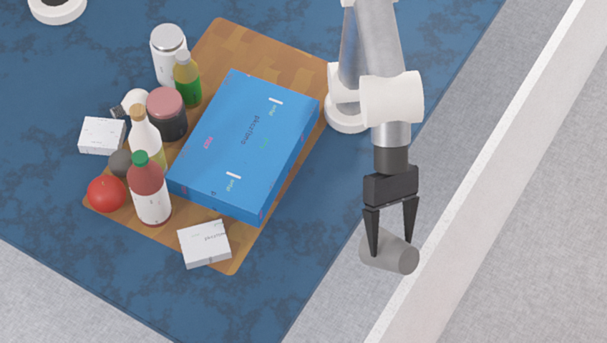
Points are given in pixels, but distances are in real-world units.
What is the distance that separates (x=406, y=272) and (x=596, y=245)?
124.8cm

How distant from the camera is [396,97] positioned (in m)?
1.549

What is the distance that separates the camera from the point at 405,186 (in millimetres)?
1640

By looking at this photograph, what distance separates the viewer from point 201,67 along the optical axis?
2.165m

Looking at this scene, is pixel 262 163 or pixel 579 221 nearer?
pixel 262 163

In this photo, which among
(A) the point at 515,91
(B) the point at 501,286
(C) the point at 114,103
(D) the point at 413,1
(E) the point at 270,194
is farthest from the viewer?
(A) the point at 515,91

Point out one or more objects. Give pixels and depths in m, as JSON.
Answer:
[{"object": "box", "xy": [243, 147], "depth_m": 1.990}, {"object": "cup", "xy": [390, 254], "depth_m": 1.641}]

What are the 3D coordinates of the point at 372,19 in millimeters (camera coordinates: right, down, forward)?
(109, -239, 1584)

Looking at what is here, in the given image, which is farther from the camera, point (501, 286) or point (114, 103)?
point (501, 286)

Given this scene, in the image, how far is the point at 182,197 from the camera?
199.5 cm

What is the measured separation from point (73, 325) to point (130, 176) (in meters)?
0.915

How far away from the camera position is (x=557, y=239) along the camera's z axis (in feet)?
8.979

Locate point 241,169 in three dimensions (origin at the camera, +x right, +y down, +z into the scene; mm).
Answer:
(-121, -3, 1964)

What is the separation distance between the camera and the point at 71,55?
7.165 feet

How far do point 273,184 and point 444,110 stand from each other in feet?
3.719

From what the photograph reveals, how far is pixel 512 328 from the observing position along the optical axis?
8.542 feet

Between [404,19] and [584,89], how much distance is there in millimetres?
981

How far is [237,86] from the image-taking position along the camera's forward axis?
2.068m
